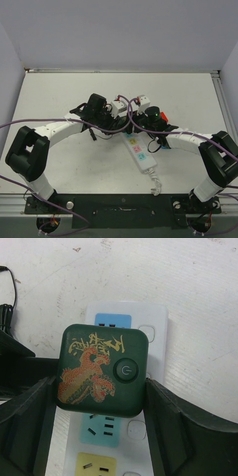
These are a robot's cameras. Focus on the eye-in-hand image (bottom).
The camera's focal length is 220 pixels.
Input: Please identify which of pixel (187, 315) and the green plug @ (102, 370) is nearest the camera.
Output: The green plug @ (102, 370).
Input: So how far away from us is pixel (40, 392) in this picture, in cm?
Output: ~11.1 centimetres.
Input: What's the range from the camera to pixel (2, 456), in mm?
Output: ~66 millimetres.
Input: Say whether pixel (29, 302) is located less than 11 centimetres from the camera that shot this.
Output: Nope.
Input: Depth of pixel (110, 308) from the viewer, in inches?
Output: ~8.0 inches.
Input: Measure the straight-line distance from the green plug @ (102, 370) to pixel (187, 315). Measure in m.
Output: ~0.130 metres.
